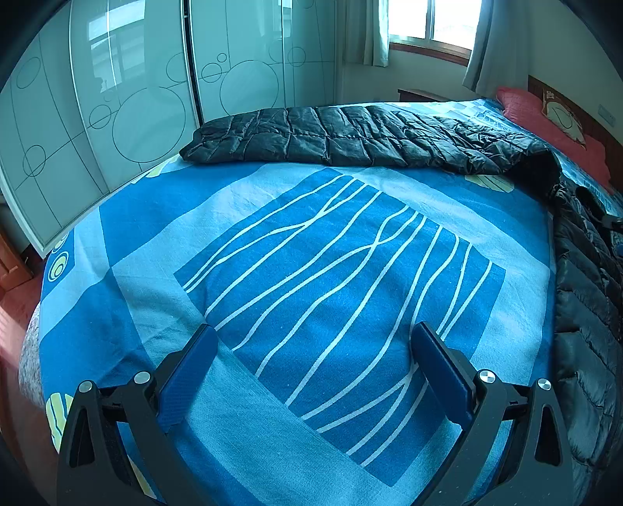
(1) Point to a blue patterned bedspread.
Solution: (312, 273)
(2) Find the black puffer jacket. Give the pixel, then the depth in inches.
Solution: (351, 136), 8.7 in
